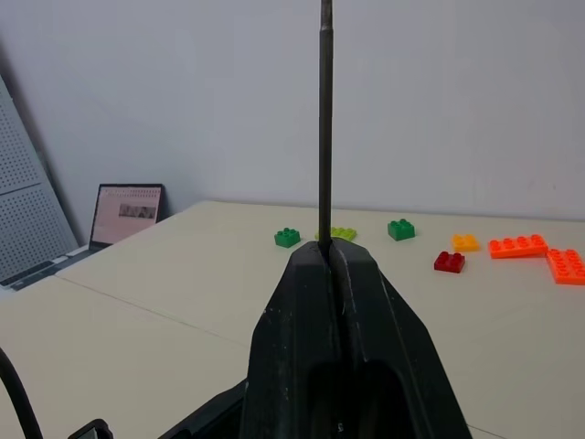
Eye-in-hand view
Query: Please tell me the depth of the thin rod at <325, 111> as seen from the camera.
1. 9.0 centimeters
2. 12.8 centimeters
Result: 1
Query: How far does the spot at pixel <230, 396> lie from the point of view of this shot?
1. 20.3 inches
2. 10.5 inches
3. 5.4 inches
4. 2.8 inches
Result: 3
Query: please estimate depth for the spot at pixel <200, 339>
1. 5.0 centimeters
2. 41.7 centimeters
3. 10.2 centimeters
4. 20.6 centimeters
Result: 2
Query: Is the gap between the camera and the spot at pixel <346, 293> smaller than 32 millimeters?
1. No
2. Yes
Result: 1
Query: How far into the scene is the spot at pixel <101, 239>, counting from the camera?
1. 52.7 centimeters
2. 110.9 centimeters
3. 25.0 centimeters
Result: 2
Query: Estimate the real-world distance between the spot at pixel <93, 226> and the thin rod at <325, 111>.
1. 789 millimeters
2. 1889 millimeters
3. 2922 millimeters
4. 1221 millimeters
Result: 4
